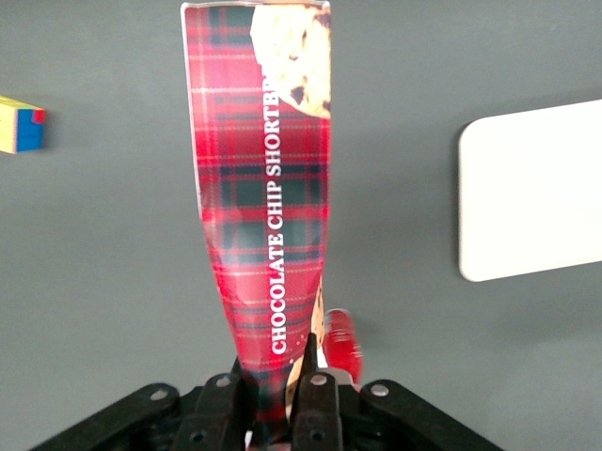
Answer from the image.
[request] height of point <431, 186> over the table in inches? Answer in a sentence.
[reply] Measured up from the table, point <431, 186> is at 0.0 inches.
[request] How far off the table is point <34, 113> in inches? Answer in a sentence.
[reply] Relative to the table, the height of point <34, 113> is 1.2 inches.
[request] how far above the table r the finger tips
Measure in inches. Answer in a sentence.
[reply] To bring its tips level with the table, the hand must descend 15.9 inches.
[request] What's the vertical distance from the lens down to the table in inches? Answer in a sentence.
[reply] The lens's height over the table is 21.3 inches.
